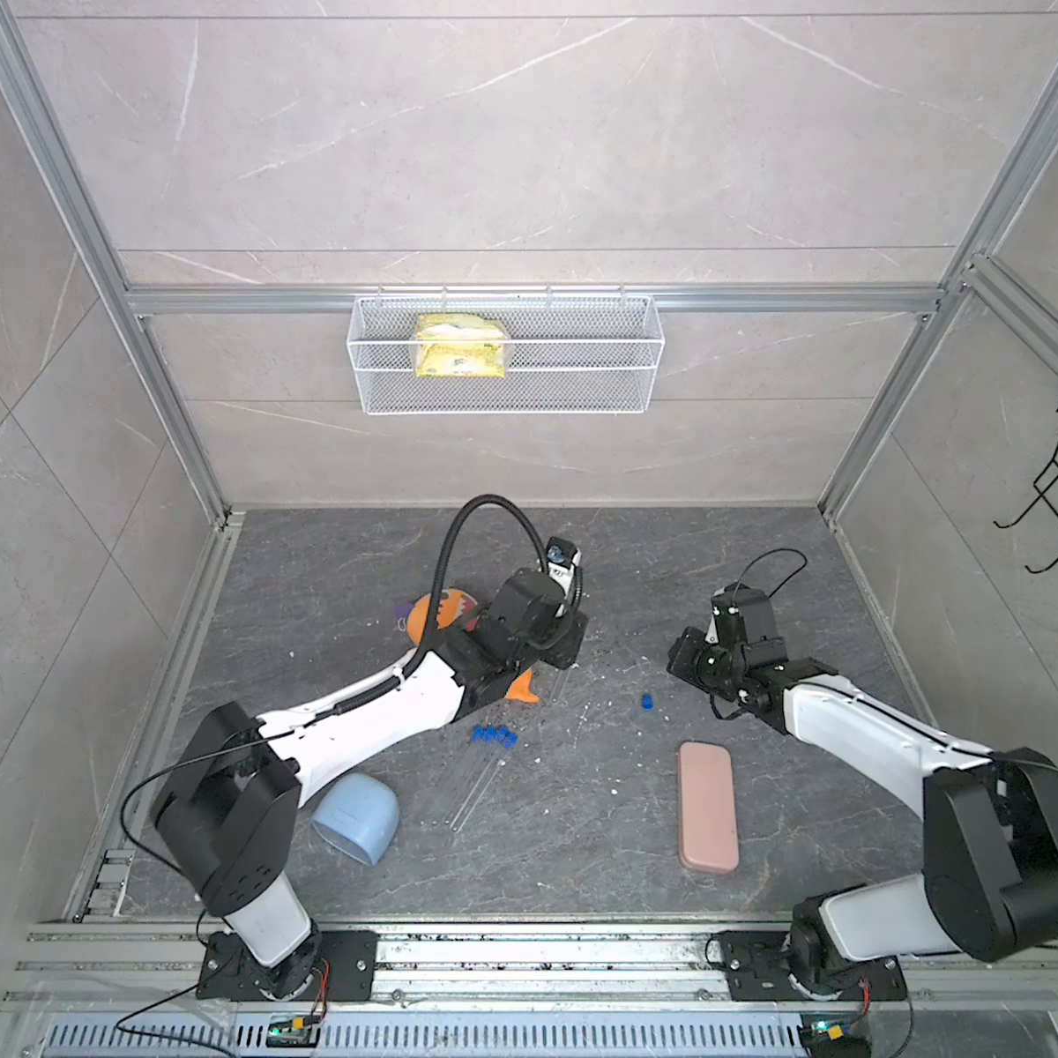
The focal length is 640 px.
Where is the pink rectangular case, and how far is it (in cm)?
(705, 780), 87.1 cm
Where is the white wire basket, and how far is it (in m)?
(611, 361), 0.903 m
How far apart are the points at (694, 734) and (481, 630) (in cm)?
46.1
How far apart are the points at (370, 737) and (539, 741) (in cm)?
46.5
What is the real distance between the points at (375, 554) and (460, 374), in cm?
41.4
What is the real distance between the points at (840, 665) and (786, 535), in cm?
27.5
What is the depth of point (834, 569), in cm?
114.6
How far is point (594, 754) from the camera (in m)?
0.92
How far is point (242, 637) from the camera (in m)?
1.06
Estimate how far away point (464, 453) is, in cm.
117.6
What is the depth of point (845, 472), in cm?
118.6
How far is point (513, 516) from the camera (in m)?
0.69
